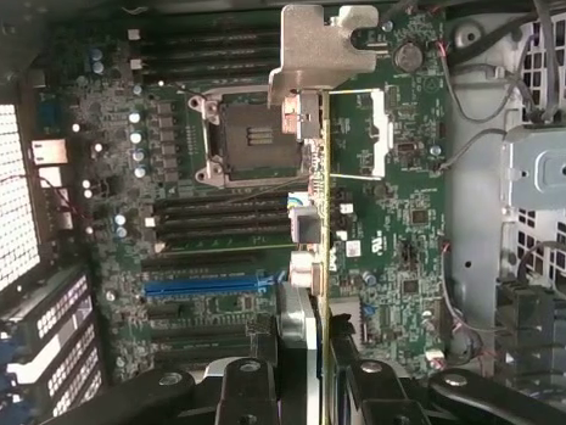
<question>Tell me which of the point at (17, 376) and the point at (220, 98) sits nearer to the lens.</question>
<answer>The point at (17, 376).</answer>
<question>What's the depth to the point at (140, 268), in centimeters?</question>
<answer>Approximately 38.5 cm.</answer>
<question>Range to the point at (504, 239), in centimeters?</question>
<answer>Approximately 41.2 cm.</answer>
